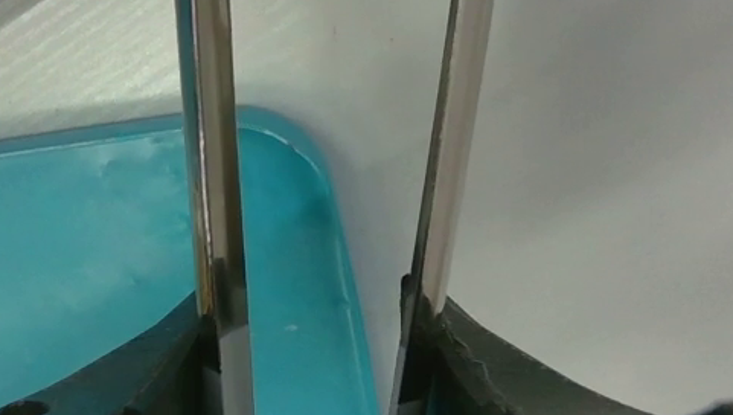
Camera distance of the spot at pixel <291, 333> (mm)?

It's about 193 mm away.

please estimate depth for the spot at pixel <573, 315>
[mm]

About 197 mm from the camera.

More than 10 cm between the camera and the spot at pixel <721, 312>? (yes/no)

yes

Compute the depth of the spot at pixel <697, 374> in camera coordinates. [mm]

I'd say 211 mm.

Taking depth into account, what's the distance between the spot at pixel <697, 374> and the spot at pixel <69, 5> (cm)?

About 21 cm apart.

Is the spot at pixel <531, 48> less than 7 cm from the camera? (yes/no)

no

